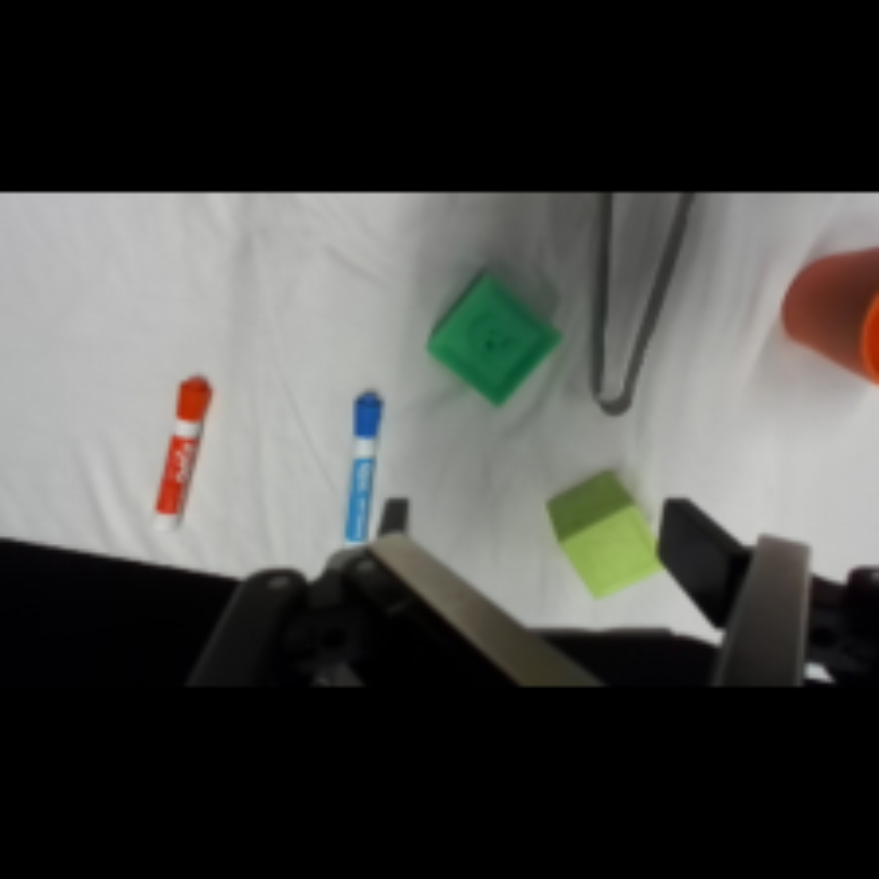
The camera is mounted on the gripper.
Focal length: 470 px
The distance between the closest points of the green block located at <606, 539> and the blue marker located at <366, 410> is 13.0 centimeters.
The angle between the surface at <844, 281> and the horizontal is 89°.
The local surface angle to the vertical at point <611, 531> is 87°.
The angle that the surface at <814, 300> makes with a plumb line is 0°.
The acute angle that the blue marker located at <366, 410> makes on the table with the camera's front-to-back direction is 5°.
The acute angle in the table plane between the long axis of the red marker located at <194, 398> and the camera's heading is 18°.
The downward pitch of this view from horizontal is 70°.
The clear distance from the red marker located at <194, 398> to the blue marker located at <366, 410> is 10.1 centimeters.
